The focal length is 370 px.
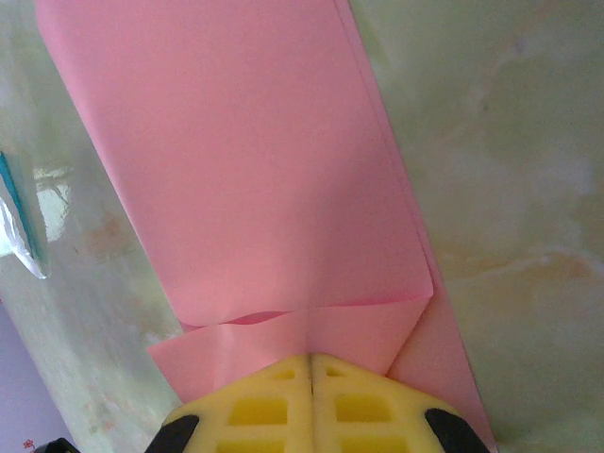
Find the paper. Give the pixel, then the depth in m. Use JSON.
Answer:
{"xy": [255, 160], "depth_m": 0.082}

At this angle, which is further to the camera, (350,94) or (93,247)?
(93,247)

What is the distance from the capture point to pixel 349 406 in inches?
2.82

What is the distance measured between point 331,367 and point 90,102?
11.3 centimetres

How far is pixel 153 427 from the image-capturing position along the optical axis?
22.4 cm

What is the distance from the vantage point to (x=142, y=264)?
0.474ft

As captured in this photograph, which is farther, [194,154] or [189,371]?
[189,371]

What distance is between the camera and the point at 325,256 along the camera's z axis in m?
0.08

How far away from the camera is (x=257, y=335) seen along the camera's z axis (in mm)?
105

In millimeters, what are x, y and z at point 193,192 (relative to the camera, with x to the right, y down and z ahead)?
(-30, -10, 101)

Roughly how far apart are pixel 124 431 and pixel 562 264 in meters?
0.34

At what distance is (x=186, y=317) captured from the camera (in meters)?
0.13

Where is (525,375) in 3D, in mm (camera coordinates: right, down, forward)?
(36, 24, 59)

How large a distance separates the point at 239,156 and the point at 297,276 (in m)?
0.03

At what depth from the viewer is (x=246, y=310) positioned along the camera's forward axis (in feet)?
0.35

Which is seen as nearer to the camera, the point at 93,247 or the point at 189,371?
the point at 189,371

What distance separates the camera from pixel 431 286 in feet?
0.21
